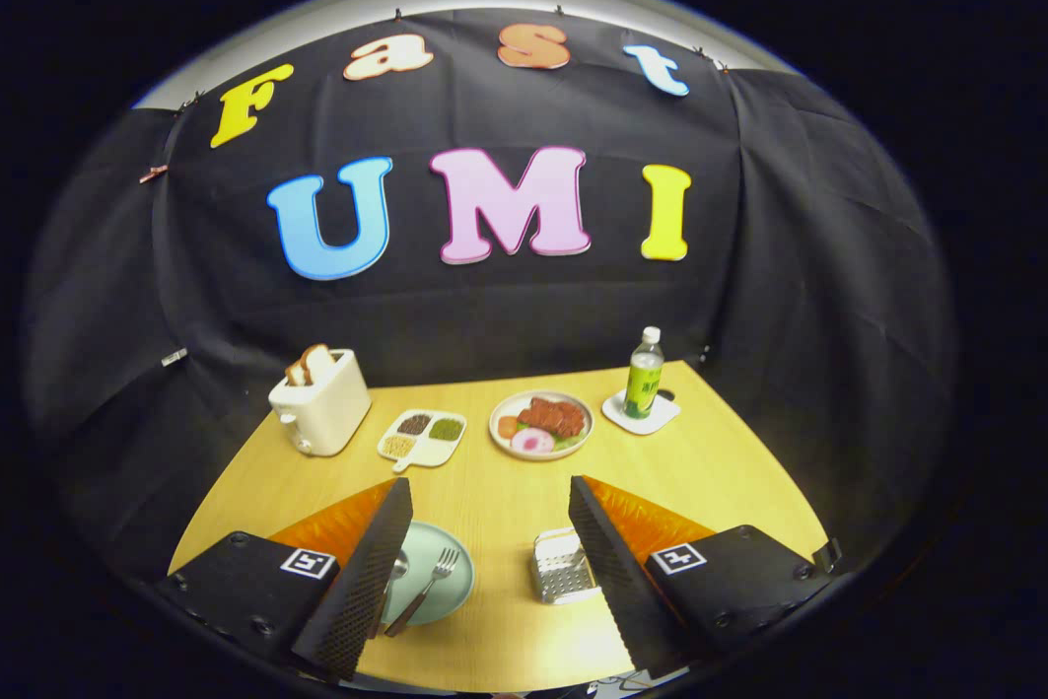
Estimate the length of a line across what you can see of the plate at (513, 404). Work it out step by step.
Real span ≈ 20.0 cm
Edge pixels: (489, 425), (593, 425)
Span in pixels = 593 - 489 = 104 px
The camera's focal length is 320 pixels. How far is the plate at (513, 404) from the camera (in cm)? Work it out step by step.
Depth = focal length × real span / span in pixels = 320 × 20.0 / 104 = 61.5 cm
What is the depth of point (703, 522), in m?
0.336
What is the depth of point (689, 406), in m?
0.597
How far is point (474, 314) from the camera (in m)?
0.754
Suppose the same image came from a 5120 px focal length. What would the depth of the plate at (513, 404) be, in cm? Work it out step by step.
Depth = focal length × real span / span in pixels = 5120 × 20.0 / 104 = 984.6 cm
